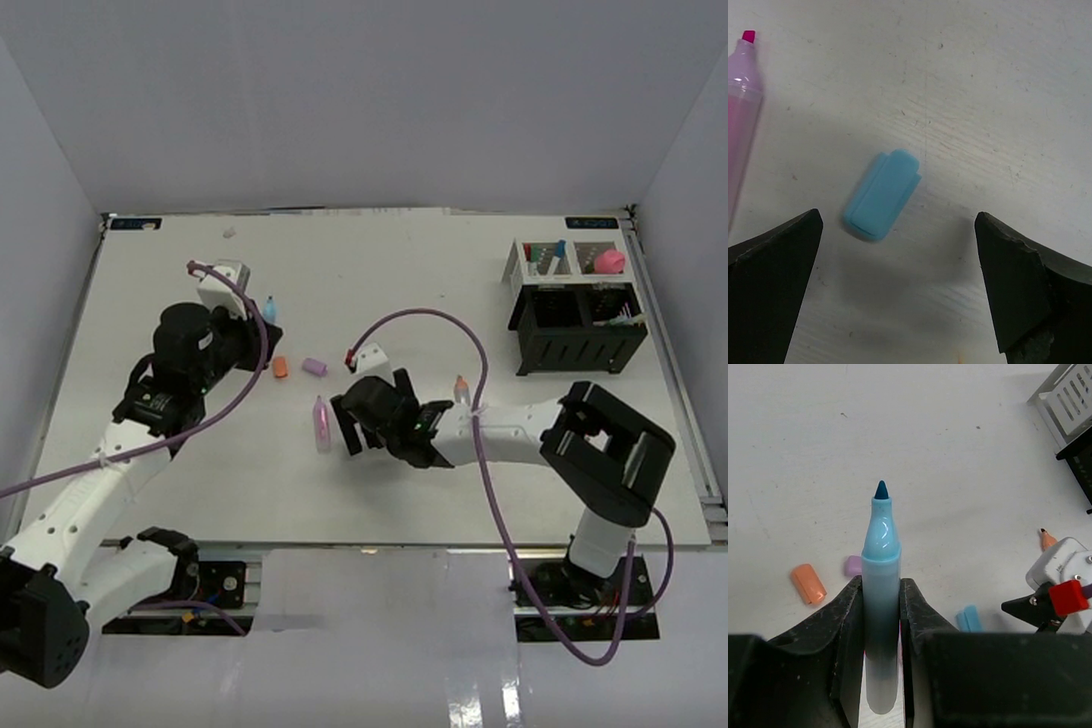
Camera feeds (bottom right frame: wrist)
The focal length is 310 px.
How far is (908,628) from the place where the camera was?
0.283ft

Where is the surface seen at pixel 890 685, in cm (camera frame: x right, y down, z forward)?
(-0.9, 6.3, 14.0)

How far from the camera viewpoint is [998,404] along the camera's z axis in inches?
20.44

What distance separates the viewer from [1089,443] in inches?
18.77

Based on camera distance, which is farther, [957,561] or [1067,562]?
[957,561]

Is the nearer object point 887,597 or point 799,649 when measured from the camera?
point 799,649

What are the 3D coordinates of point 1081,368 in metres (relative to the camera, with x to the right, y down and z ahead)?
(0.244, -0.253, 0.455)

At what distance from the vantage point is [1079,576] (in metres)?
0.21

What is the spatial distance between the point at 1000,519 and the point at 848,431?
23.9 centimetres

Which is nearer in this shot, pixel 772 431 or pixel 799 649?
pixel 799 649

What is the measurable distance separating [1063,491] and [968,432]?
0.572 feet

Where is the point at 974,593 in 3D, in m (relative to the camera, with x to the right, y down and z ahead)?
(0.080, 0.059, 0.391)

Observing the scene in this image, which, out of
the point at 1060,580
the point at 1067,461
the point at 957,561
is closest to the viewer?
the point at 1060,580

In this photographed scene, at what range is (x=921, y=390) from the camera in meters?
0.48

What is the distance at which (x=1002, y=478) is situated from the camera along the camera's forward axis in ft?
1.53

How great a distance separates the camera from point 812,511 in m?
0.36

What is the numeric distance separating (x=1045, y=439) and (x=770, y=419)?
1.390 feet

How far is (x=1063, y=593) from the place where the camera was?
0.20 meters

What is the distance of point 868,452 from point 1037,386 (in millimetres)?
359

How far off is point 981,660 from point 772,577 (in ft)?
1.08

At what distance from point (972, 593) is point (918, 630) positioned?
0.32m

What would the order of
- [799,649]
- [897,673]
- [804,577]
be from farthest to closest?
[804,577]
[897,673]
[799,649]

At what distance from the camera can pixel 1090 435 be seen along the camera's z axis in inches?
18.40
